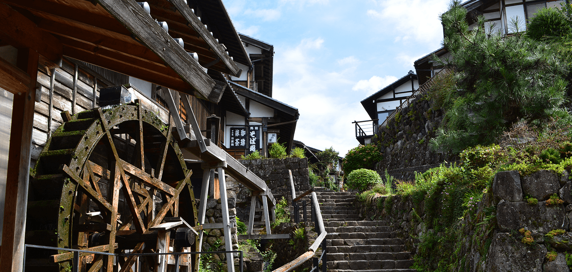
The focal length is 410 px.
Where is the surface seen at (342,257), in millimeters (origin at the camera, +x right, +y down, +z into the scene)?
(1084, 2337, 7824)

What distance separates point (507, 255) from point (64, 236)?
5043mm

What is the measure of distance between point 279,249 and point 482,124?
6447 mm

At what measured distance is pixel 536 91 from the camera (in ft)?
23.6

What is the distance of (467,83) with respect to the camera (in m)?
7.97

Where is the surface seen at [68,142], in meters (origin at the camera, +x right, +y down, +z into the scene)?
(-2.53, 0.08, 4.73)

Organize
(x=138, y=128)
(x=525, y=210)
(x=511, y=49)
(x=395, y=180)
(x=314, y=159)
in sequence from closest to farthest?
(x=525, y=210) < (x=138, y=128) < (x=511, y=49) < (x=395, y=180) < (x=314, y=159)

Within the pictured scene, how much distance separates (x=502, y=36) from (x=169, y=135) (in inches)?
292

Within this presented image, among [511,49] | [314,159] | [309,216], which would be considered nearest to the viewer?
[511,49]

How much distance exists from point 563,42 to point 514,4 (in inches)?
322

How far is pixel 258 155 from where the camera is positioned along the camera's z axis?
14.9m

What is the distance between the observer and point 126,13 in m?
2.52

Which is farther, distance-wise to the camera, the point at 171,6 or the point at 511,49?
the point at 511,49

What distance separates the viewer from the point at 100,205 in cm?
507

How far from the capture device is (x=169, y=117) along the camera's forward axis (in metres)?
8.26

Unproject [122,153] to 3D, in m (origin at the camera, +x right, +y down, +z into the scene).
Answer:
(-2.70, 0.28, 6.69)

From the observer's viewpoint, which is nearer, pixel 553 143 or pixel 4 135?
pixel 4 135

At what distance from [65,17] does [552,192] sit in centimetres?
540

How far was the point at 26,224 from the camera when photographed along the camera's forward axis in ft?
14.9

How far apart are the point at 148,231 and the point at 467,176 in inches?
195

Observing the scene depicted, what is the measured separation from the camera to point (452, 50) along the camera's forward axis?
788 centimetres

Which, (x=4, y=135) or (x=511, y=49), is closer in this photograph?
(x=4, y=135)

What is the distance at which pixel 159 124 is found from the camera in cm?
654
